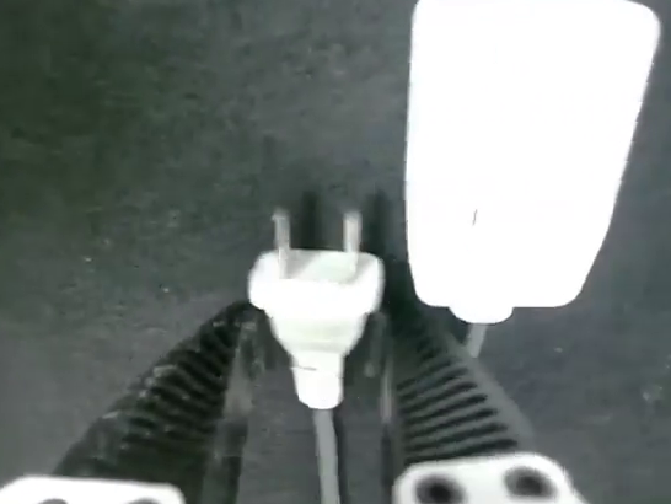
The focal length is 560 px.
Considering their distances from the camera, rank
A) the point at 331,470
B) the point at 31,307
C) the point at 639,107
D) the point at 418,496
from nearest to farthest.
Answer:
the point at 418,496 < the point at 639,107 < the point at 31,307 < the point at 331,470

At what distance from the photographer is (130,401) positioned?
0.315ft

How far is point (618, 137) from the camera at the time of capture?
0.324ft

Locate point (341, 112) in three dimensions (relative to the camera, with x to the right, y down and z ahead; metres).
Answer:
(0.001, -0.026, 0.103)

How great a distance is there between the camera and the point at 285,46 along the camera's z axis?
97 millimetres

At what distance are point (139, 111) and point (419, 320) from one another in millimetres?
69

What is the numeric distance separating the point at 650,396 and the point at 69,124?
0.143m

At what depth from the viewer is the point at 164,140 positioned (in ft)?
0.356

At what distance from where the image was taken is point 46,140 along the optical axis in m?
0.110

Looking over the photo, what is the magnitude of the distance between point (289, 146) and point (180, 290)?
0.045 m

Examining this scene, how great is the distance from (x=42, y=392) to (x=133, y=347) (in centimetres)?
3.2

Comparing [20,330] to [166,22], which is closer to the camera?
[166,22]

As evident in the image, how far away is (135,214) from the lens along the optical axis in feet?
0.387

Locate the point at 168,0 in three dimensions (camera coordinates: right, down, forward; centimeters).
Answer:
(-2.9, -4.3, 9.4)

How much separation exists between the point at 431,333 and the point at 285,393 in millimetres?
48

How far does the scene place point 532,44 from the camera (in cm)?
9.1

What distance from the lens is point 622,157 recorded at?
3.98 inches

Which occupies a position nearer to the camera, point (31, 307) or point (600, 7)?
point (600, 7)

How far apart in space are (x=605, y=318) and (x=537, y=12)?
7.0 cm

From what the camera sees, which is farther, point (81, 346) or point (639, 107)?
point (81, 346)

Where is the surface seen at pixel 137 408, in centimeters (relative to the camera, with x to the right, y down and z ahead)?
(-3.3, 2.6, 9.5)

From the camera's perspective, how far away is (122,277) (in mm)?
127

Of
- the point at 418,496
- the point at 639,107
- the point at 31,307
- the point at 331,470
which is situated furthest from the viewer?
the point at 331,470
